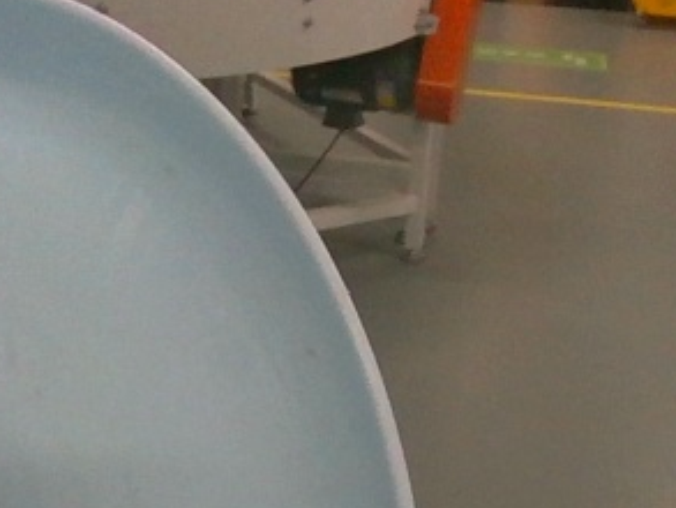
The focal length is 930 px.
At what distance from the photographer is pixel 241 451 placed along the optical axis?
0.12 meters

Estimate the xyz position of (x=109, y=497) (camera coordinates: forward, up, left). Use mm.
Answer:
(120, -32, 30)

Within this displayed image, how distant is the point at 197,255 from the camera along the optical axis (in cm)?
12.2

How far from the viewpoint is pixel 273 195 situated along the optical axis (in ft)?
0.36

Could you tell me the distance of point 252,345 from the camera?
11.7 centimetres

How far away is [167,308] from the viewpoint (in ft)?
0.41

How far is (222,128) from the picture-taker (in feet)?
0.38

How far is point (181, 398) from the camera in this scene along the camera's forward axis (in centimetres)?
12.0

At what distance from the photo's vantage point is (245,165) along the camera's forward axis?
0.11 m

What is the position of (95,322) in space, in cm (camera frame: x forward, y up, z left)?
(12.7, -1.0, 3.4)

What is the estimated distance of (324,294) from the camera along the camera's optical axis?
10.0 centimetres

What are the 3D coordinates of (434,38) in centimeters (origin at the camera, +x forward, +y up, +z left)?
(190.9, 42.7, -19.1)

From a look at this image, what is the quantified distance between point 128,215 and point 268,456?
39 mm
